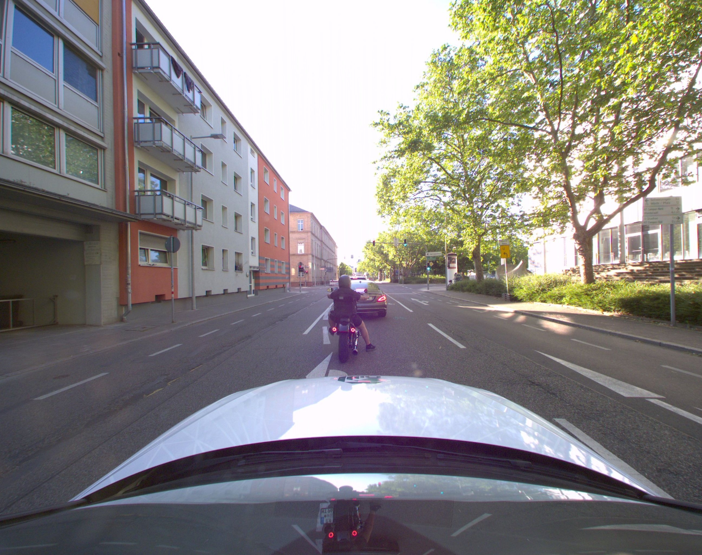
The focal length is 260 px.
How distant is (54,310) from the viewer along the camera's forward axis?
9.09m

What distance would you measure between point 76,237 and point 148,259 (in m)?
2.51

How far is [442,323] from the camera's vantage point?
860cm

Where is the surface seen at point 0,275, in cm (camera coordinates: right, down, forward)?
(-1233, -2, 912)

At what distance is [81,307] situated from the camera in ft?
29.7

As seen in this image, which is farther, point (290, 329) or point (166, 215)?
point (166, 215)

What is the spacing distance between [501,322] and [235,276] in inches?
635

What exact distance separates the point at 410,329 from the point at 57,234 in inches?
438

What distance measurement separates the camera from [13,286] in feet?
29.8

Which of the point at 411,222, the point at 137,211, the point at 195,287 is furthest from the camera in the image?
the point at 411,222

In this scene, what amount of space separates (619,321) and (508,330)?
383cm

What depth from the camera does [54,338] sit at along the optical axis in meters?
7.12

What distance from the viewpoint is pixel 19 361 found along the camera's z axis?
535cm

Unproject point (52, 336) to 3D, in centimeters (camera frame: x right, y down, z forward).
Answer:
(-850, 167, 735)

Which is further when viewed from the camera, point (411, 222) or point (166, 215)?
point (411, 222)

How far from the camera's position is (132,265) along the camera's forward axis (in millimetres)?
9849

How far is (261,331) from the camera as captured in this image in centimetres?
797

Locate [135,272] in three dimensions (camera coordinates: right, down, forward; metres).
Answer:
(-8.39, -0.14, 9.96)

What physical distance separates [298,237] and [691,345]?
1869 inches

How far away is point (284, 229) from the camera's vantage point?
97.7ft

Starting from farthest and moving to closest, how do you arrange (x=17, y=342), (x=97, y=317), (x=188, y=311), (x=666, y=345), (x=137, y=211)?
(x=188, y=311) > (x=137, y=211) > (x=97, y=317) > (x=17, y=342) > (x=666, y=345)

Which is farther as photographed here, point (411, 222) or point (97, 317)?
point (411, 222)

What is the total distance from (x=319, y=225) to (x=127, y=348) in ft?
178
